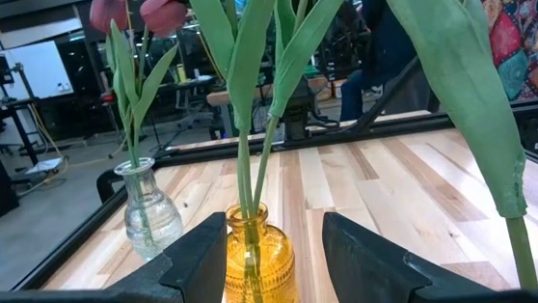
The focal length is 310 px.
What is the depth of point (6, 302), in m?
0.035
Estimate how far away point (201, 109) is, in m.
4.568
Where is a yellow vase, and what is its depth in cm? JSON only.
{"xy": [260, 282], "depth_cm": 23.2}
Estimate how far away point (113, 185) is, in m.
0.722
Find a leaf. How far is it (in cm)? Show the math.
Location: (248, 50)
Edge pixels: (231, 58), (259, 64)
Span in the image = sqrt((259 - 231)^2 + (64 - 58)^2) = 29 px
Actual span ≈ 1.4 cm
Distance = focal length * actual span / span in the image = 310 * 1.4 / 29 = 15.0 cm
